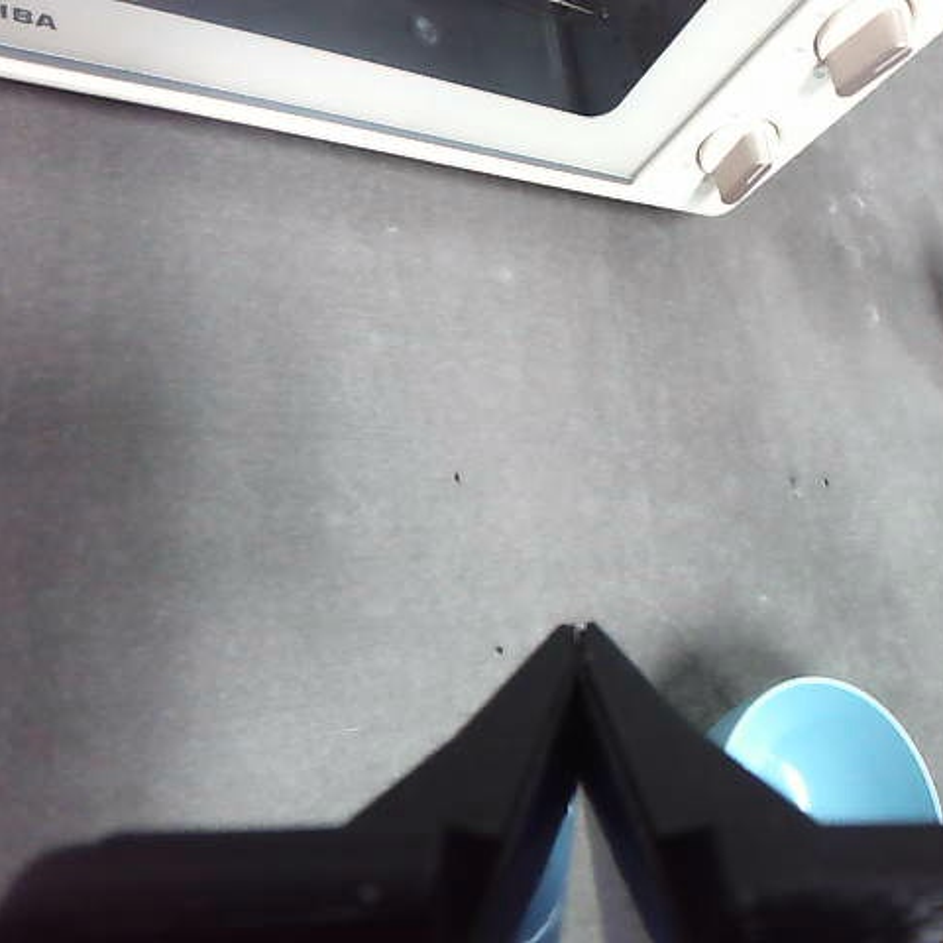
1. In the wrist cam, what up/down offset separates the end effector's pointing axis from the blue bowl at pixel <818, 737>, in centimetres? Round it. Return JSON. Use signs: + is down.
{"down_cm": 18}
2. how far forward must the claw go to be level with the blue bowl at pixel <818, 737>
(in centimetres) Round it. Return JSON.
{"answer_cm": 22}
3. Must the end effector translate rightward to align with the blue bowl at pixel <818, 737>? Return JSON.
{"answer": true}
